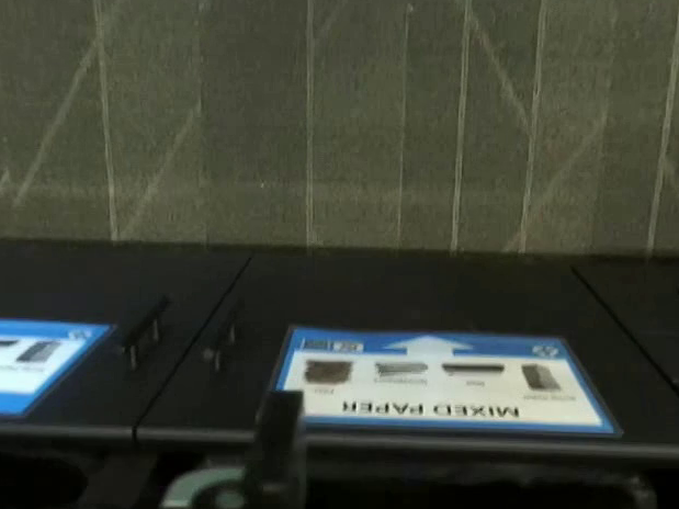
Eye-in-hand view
Query: How much more depth does pixel (63, 156) have than pixel (444, 285)?
Result: 0.8 ft farther.
Query: Straight-line distance, pixel (324, 192) to pixel (70, 172)?
Result: Roughly 1.3 ft in a straight line.
Query: distance camera pixel (649, 129)
Result: I'd estimate 3.9 ft.
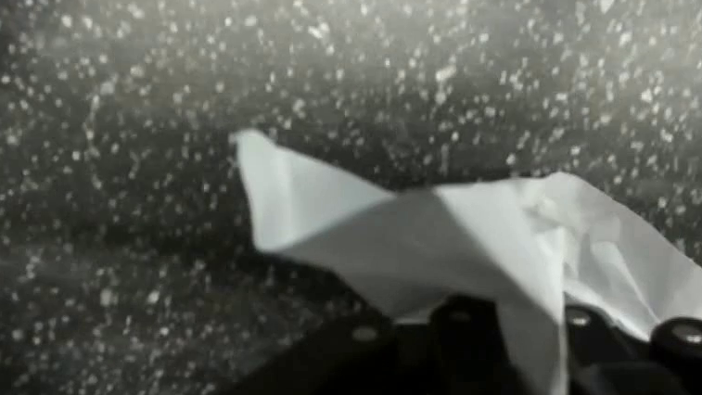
Query: Straight-line distance, pixel (425, 121) to pixel (22, 384)?
Result: Roughly 0.4 ft in a straight line.
Query: distance camera pixel (274, 234)
Result: I'd estimate 0.6 ft.
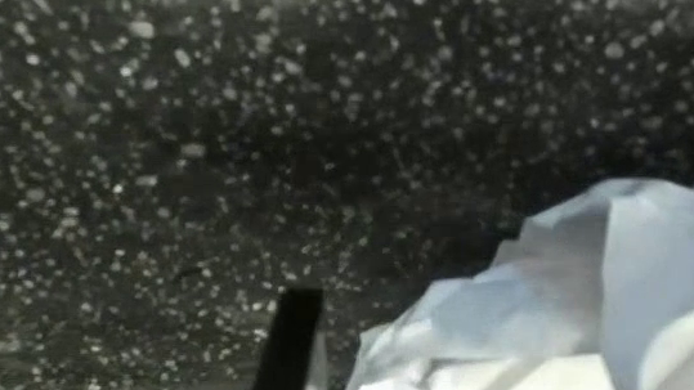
Query: Straight-line distance, pixel (406, 219) to pixel (106, 97)?
Result: Roughly 0.2 ft in a straight line.
Query: distance camera pixel (683, 37)
Result: I'd estimate 0.5 ft.
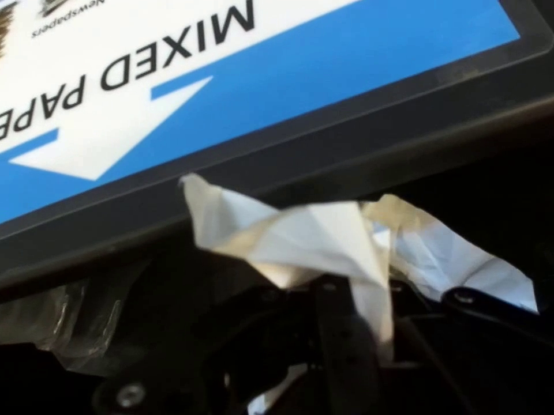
Query: Straight-line distance, pixel (396, 178) to pixel (345, 278)?
Result: Roughly 0.1 ft in a straight line.
Query: distance camera pixel (345, 278)
Result: I'd estimate 0.4 ft.
